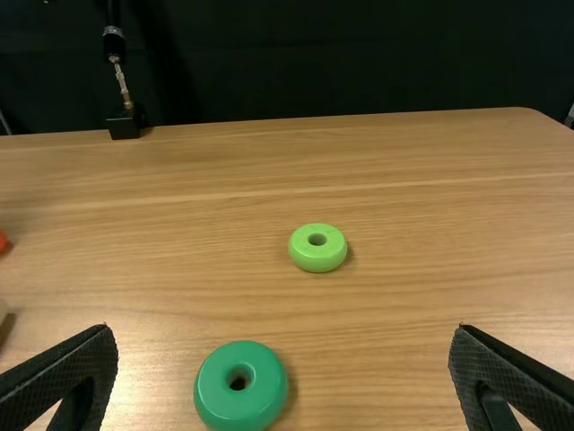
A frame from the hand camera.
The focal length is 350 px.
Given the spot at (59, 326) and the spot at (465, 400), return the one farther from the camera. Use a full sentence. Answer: Comparing the spot at (465, 400) and the spot at (59, 326), the more distant object is the spot at (59, 326).
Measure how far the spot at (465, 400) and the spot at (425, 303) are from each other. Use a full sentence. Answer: A straight line from the spot at (465, 400) to the spot at (425, 303) would be 0.205 meters long.
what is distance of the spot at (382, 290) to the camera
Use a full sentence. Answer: The camera sees the spot at (382, 290) at a depth of 0.290 meters.
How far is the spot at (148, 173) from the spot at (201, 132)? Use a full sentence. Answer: The actual distance between the spot at (148, 173) and the spot at (201, 132) is close to 0.140 meters.
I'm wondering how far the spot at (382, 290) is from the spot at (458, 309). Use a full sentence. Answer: The distance of the spot at (458, 309) from the spot at (382, 290) is about 0.059 meters.
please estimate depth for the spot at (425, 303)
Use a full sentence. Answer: Along the camera's viewing axis, the spot at (425, 303) is 0.278 meters out.
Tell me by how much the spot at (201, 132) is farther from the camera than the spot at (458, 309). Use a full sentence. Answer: Relative to the spot at (458, 309), the spot at (201, 132) is further back by 0.300 meters.
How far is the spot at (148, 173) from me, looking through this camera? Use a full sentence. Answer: The distance from the camera to the spot at (148, 173) is 0.468 meters.
